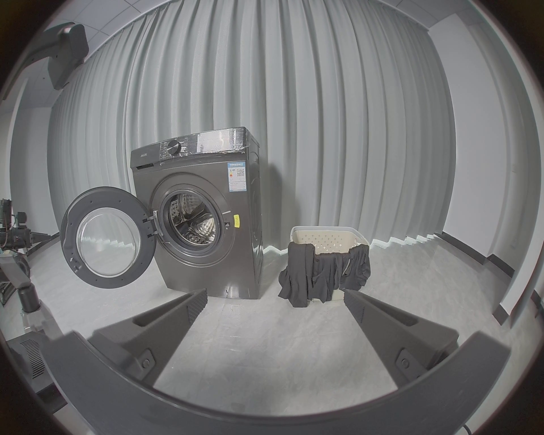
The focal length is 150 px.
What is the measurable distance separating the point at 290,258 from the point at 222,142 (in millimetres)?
545

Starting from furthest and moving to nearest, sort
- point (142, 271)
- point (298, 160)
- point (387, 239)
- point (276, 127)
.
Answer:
point (387, 239) → point (298, 160) → point (276, 127) → point (142, 271)

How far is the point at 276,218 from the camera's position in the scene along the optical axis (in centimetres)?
116.7

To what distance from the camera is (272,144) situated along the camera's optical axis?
101.6cm

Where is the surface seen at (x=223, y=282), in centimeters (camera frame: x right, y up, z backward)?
(-25.6, -33.9, -70.6)

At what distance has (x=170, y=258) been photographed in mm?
676

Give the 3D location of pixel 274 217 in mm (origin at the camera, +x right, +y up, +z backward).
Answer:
(15, -1, -1182)

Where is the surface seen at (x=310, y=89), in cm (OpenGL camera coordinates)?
(27.2, 92.1, -83.9)

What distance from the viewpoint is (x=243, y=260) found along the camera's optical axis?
65.3cm

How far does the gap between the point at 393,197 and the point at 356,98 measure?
2.938 ft

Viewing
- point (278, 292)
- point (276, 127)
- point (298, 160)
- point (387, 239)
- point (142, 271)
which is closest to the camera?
point (142, 271)

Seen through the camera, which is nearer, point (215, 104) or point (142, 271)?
point (142, 271)

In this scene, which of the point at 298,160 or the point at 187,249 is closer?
the point at 187,249

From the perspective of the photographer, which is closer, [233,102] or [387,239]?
[233,102]

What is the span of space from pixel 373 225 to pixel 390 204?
0.271 meters

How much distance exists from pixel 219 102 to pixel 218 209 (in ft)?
2.882

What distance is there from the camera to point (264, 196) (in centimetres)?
112.6

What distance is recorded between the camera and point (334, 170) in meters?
1.032

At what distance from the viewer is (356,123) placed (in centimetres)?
92.7

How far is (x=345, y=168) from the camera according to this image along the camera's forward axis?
108.1cm

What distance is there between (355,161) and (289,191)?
57.4cm

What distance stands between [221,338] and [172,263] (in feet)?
1.510

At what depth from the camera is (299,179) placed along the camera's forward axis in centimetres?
112.0
